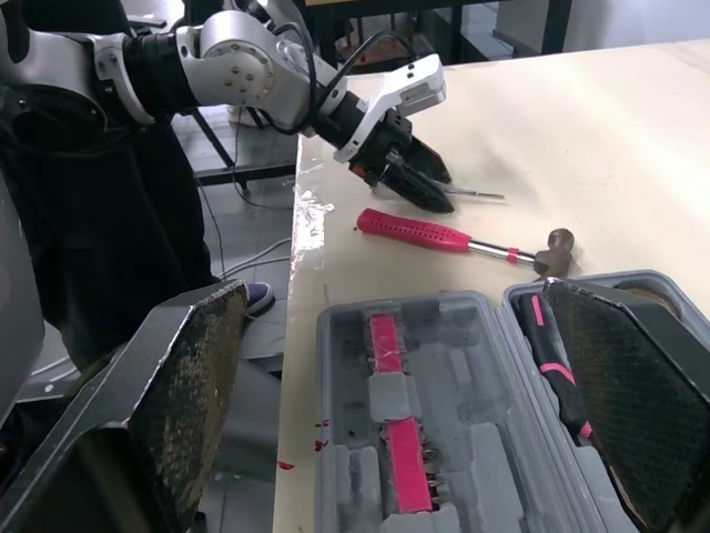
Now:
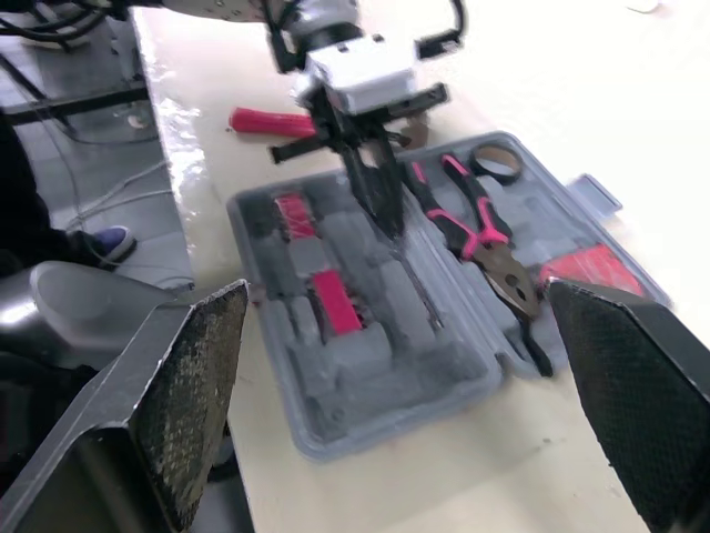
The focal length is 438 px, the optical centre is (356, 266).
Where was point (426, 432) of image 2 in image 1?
out of view
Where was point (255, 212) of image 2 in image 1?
[346, 330]
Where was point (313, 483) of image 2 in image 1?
out of view
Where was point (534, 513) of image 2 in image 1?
out of view
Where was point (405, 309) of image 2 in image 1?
[491, 494]
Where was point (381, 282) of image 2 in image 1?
[467, 448]
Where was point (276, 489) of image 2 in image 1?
out of view
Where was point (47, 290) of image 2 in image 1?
hidden
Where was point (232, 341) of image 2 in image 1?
on the gripper
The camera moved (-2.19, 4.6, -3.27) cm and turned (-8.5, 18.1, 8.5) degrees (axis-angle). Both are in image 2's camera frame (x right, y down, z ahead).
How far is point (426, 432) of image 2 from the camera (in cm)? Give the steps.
In image 1: out of view, so can't triangulate
Depth ≈ 23.5 cm
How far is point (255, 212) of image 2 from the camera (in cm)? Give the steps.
In image 1: (346, 330)
Lens distortion: small
Without the rotation = (346, 330) rotated by (8.5, -18.1, -8.5) degrees = (208, 277)
Shift in y = 277 - 212 = 65 px
Pixels from centre = 277 - 266 = 11 px
Depth = (focal length * move down - pixels from centre * move ahead) / shift = (438 * 4.6 - 11 * (-3.27)) / 65 = (2014.8 - (-35.97)) / 65 = 2050.77 / 65 = 31.6 cm
